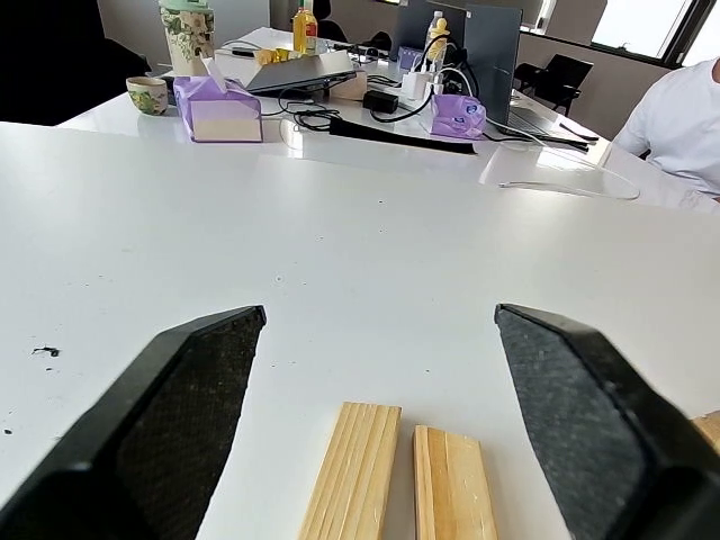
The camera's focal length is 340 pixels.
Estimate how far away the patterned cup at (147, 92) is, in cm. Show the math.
True span ≈ 5.7 cm
Edges: (147, 77), (147, 114)
Span in the image = 114 - 77 = 37 px
Depth = focal length · true span / span in the image = 340 · 5.7 / 37 = 52.4 cm
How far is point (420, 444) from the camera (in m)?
0.180
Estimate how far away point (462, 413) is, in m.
0.220
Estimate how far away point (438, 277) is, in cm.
33.1
